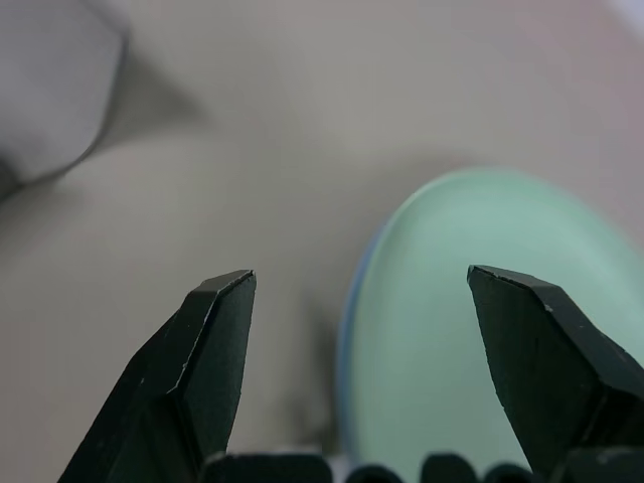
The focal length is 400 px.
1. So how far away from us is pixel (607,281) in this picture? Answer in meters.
roughly 0.230m
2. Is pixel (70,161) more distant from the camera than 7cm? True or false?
true
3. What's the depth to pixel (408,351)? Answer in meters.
roughly 0.160m
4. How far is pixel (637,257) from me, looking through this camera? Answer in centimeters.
roughly 23.7cm
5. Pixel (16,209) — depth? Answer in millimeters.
roughly 137mm
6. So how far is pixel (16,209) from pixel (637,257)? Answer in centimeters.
roughly 31.5cm
